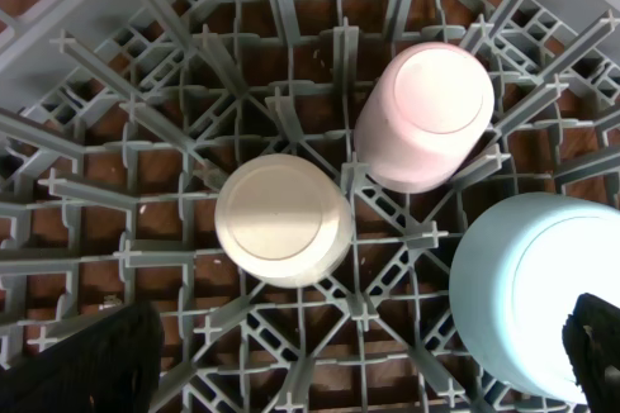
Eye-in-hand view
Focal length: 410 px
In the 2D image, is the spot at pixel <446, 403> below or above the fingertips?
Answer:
below
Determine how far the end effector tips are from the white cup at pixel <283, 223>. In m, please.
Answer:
0.100
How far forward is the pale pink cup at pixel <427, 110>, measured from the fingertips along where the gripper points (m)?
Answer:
0.126
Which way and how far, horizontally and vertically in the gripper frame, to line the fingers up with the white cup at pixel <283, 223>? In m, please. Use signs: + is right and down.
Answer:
-0.034, +0.024
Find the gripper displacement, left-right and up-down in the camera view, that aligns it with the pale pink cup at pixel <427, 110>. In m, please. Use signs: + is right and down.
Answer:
+0.034, -0.020
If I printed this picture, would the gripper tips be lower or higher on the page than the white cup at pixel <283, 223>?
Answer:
lower
